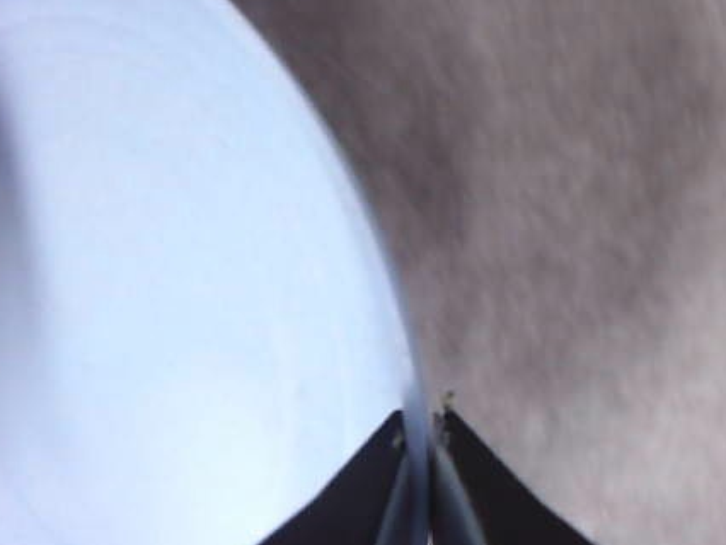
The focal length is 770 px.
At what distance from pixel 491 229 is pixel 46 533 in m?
0.143

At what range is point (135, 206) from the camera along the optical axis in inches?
6.98

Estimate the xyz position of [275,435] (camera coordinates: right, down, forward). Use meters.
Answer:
(-0.019, 0.036, 0.171)

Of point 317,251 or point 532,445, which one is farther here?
point 532,445

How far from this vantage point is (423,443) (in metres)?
0.119

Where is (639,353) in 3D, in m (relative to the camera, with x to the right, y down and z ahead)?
(0.073, 0.021, 0.198)

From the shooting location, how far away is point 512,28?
0.694 ft

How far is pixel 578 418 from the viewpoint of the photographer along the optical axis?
8.15 inches

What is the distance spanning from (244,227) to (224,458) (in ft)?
0.178

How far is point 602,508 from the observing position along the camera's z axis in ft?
0.672

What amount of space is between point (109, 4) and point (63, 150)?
3.8cm

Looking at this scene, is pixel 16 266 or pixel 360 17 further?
pixel 360 17

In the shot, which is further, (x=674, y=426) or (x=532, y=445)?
(x=532, y=445)

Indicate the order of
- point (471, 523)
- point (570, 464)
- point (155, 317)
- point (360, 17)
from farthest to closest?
point (360, 17) → point (570, 464) → point (155, 317) → point (471, 523)

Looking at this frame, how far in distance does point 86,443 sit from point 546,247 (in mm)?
130

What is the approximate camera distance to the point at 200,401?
0.179 metres

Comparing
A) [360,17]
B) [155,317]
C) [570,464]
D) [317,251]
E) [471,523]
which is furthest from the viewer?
[360,17]

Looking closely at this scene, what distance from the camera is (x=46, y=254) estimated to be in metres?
0.194

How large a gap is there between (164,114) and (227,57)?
0.021 metres

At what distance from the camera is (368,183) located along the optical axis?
237 millimetres

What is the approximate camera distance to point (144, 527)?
19.1cm

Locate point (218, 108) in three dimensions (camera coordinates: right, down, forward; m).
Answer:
(-0.029, -0.033, 0.159)

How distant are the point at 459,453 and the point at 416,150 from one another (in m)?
0.134
